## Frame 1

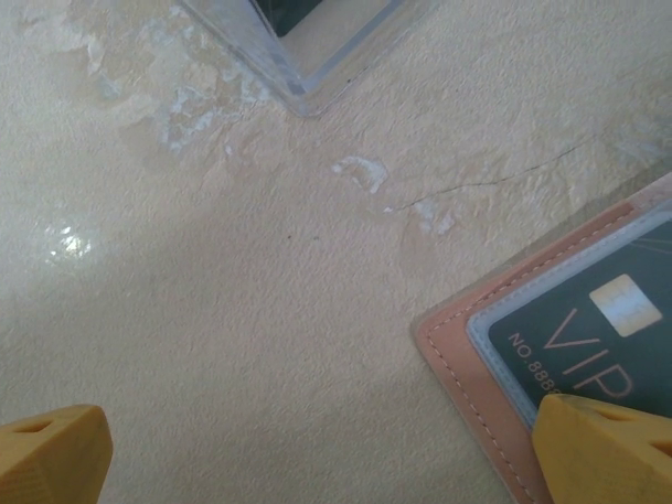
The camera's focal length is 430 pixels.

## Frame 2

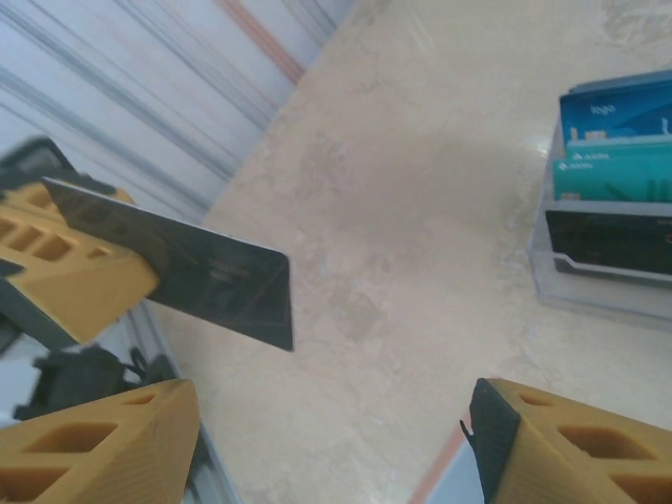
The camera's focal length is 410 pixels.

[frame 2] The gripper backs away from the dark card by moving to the right.
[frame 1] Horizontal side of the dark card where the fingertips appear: left
